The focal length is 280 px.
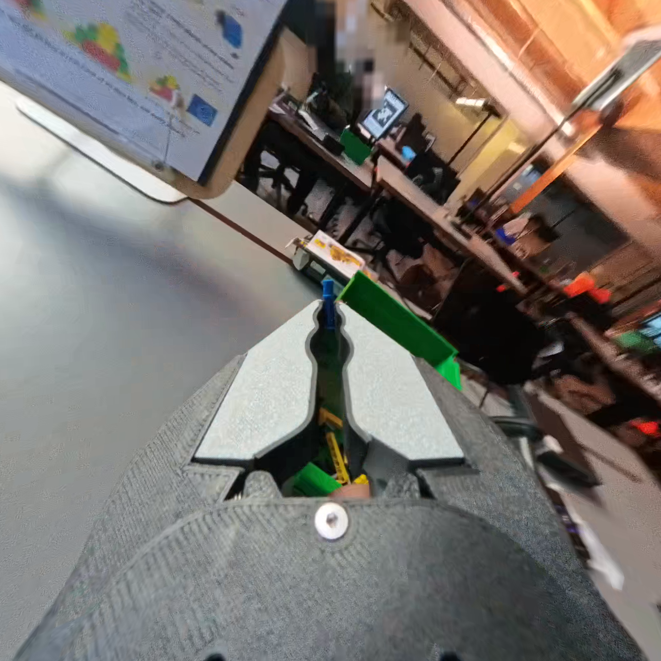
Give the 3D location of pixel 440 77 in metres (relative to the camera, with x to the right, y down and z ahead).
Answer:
(1.694, -3.902, 4.285)

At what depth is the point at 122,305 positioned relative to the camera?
28.7 centimetres

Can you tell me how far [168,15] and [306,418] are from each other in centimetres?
49.5

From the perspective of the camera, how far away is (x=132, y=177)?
40.5 cm

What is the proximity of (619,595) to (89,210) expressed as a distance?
97.9 centimetres

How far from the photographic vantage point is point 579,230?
4.963 meters

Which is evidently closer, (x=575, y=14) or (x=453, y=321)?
(x=453, y=321)

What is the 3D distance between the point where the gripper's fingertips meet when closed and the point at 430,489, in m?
0.108

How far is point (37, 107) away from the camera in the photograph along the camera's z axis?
38.1cm

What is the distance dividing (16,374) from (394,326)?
0.427m

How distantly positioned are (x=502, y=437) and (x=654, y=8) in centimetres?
562.4

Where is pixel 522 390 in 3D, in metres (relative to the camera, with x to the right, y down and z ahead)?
(0.485, 0.153, 0.702)

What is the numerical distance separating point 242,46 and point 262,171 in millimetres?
2060

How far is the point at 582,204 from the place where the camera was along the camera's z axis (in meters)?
4.809

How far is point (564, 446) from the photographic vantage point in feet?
2.055

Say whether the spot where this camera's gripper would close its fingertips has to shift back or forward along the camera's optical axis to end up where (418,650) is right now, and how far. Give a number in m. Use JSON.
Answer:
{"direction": "back", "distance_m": 0.116}

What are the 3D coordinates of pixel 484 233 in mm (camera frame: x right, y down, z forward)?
(1987, -1245, 3577)

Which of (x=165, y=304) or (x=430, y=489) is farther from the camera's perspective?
(x=165, y=304)

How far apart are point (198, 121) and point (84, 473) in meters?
0.403

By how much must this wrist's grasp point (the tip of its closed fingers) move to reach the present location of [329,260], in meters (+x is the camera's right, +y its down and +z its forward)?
(-0.001, -0.111, 0.346)

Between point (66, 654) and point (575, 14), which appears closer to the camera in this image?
point (66, 654)

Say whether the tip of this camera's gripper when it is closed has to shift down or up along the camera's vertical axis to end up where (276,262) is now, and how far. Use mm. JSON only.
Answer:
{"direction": "up", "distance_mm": 106}

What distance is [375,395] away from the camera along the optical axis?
0.080 metres

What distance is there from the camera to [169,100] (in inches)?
13.53

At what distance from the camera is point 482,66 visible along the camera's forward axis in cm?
421.4

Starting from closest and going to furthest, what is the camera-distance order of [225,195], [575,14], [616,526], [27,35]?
1. [27,35]
2. [225,195]
3. [616,526]
4. [575,14]

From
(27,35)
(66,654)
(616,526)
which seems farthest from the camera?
(616,526)
